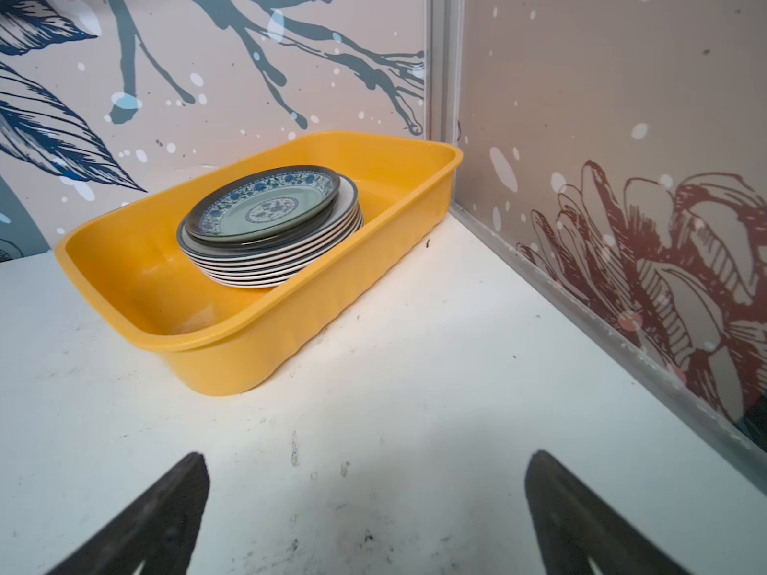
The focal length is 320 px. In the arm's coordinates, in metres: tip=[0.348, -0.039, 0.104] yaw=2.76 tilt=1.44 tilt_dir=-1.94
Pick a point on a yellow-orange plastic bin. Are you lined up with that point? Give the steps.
Yellow-orange plastic bin: pixel (233, 358)
Going straight down, the gripper lands: below the image
Offset right in the image ≈ -0.082 m
Offset up in the image ≈ 0.086 m
Image right, in the arm's axes = (cos(yaw), sin(yaw)) = (cos(2.76), sin(2.76)) = (-0.928, 0.372)
Image up, in the arm's axes = (-sin(yaw), cos(yaw)) = (-0.372, -0.928)
Move = offset right × image right + offset up × image up = -0.082 × (-0.928, 0.372) + 0.086 × (-0.372, -0.928) = (0.044, -0.110) m
New position = tip + move = (0.348, -0.039) + (0.044, -0.110) = (0.392, -0.149) m
Distance to move = √(0.044² + (-0.110)²) = 0.118 m
Lined up (within 0.02 m)? 0.118 ≥ 0.02, so no
